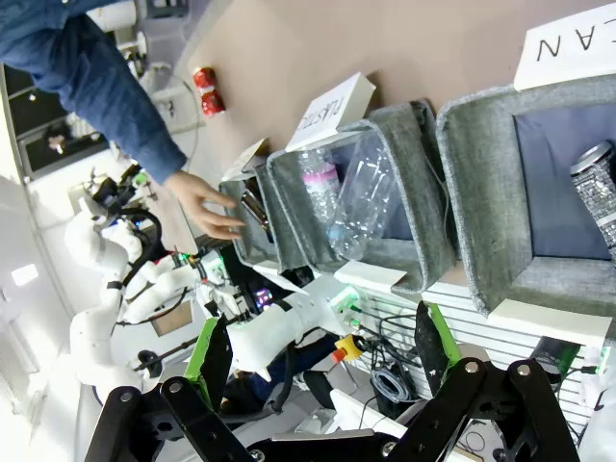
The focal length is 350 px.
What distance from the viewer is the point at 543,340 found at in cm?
48.8

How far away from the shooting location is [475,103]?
274mm

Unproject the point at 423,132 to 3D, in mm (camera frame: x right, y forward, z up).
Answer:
(138, 388, 124)

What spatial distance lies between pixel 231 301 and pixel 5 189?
14.591 feet

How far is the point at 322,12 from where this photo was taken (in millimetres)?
454

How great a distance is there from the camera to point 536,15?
0.235 meters

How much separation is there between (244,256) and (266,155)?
10.71 inches

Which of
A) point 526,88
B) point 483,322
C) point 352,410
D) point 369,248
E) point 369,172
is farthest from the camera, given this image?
point 352,410

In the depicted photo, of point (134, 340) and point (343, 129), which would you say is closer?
point (343, 129)

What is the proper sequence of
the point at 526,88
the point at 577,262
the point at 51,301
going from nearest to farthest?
the point at 526,88
the point at 577,262
the point at 51,301

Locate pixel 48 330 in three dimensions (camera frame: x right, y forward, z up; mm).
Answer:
(-3166, 3369, -1146)

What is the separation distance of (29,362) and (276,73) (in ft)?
11.191

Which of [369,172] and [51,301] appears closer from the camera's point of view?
[369,172]

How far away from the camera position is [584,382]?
1.431 ft

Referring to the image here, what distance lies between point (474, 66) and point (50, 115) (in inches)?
250.65

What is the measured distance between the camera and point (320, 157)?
54.4 centimetres

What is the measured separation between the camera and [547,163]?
0.965ft

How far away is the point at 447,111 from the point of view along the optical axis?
10.76 inches

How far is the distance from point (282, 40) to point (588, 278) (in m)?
0.587

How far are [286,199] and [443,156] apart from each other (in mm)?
343

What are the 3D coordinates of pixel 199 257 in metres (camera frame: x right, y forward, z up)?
(-0.644, 2.044, -0.122)

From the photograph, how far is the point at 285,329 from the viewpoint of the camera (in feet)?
2.803

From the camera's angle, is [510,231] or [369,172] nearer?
[510,231]
